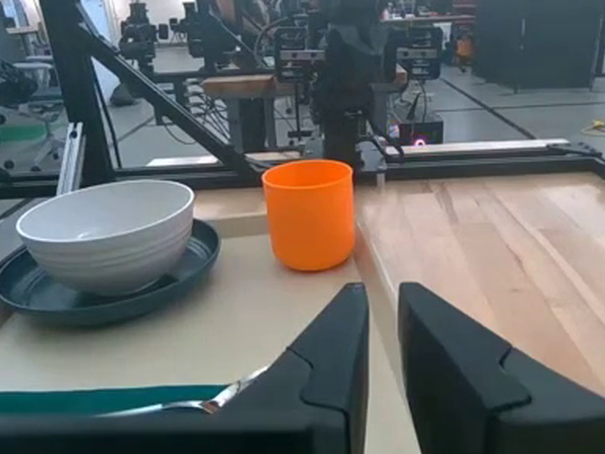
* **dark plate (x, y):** (184, 266)
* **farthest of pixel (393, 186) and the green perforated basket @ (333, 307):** No green perforated basket visible
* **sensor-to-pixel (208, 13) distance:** 2328mm
